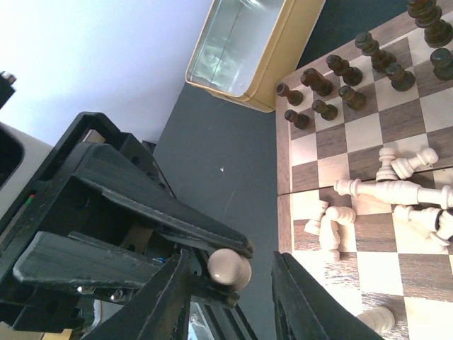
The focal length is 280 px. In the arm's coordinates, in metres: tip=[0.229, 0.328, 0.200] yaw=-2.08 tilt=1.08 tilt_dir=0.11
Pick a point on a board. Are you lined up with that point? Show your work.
Board: at (389, 267)
Going straight down, the gripper lands at: (231, 267)
Gap right in the image ≈ -0.009 m (measured in the arm's xy plane; from this camera angle, the point appears right of the landing spot)
Gap up in the image ≈ 0.001 m
Image right, in the arm's axes = (cos(yaw), sin(yaw)) = (cos(-2.08), sin(-2.08)) = (-0.487, -0.873)
Image up, in the arm's axes = (-sin(yaw), cos(yaw)) = (0.873, -0.487)
Move = gap right × image right + gap up × image up = -0.009 × (-0.487, -0.873) + 0.001 × (0.873, -0.487) = (0.005, 0.007) m
New position = tip + move = (0.229, 0.328) + (0.005, 0.007) = (0.234, 0.335) m
Length of the move = √(0.005² + 0.007²) = 0.009 m
Lined up (within 0.02 m)? 0.009 < 0.02, so yes
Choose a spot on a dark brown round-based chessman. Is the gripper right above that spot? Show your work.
Dark brown round-based chessman: at (354, 98)
Going straight down, the gripper lands at: (231, 267)
Gap right in the image ≈ -0.005 m (measured in the arm's xy plane; from this camera angle, the point appears right of the landing spot)
Gap up in the image ≈ 0.140 m
Image right, in the arm's axes = (cos(yaw), sin(yaw)) = (cos(-2.08), sin(-2.08)) = (-0.487, -0.873)
Image up, in the arm's axes = (-sin(yaw), cos(yaw)) = (0.873, -0.487)
Move = gap right × image right + gap up × image up = -0.005 × (-0.487, -0.873) + 0.140 × (0.873, -0.487) = (0.125, -0.064) m
New position = tip + move = (0.229, 0.328) + (0.125, -0.064) = (0.354, 0.264) m
Length of the move = √(0.125² + (-0.064)²) = 0.140 m
Lined up (within 0.02 m)? 0.140 ≥ 0.02, so no
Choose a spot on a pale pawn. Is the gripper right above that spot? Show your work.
Pale pawn: at (405, 166)
Going straight down, the gripper lands at: (231, 267)
Gap right in the image ≈ 0.021 m
Gap up in the image ≈ 0.070 m
Image right, in the arm's axes = (cos(yaw), sin(yaw)) = (cos(-2.08), sin(-2.08)) = (-0.487, -0.873)
Image up, in the arm's axes = (-sin(yaw), cos(yaw)) = (0.873, -0.487)
Move = gap right × image right + gap up × image up = 0.021 × (-0.487, -0.873) + 0.070 × (0.873, -0.487) = (0.051, -0.052) m
New position = tip + move = (0.229, 0.328) + (0.051, -0.052) = (0.280, 0.276) m
Length of the move = √(0.051² + (-0.052)²) = 0.073 m
Lined up (within 0.02 m)? 0.073 ≥ 0.02, so no
